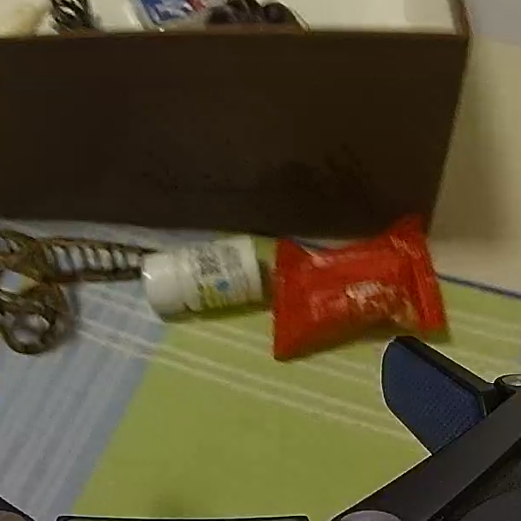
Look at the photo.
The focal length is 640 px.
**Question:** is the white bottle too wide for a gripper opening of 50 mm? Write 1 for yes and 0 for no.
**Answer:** 0

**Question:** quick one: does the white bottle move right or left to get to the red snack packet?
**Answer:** right

